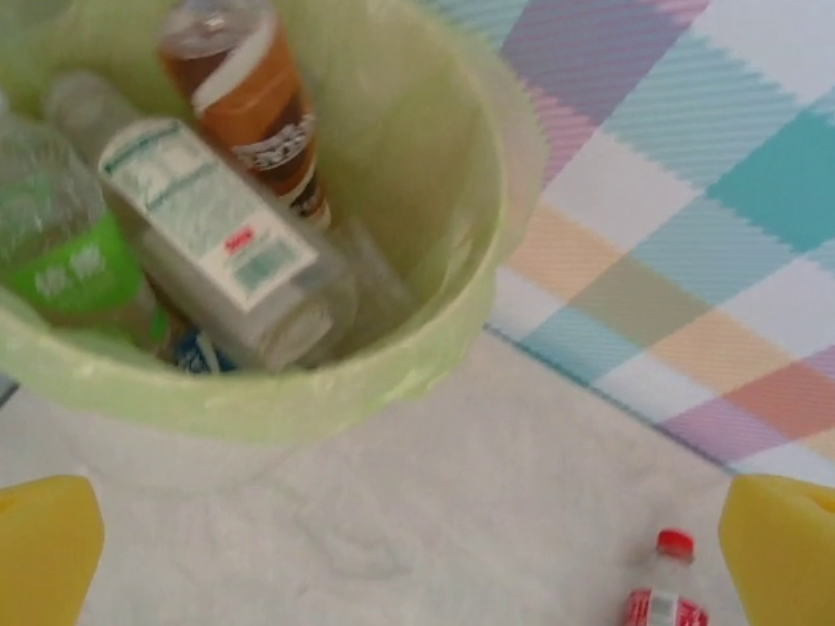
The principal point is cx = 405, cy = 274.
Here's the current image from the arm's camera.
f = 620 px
Q: What is the 3D position of the bottle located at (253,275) relative to the camera, given as x, y, z in mm with axes x right, y down, z forward?
A: (-59, 1, 243)
Q: What are the components, in mm, of the vector that starts at the fingertips and ends at the green label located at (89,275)? Use camera axes x right, y down, z forward.
A: (-126, -34, 152)
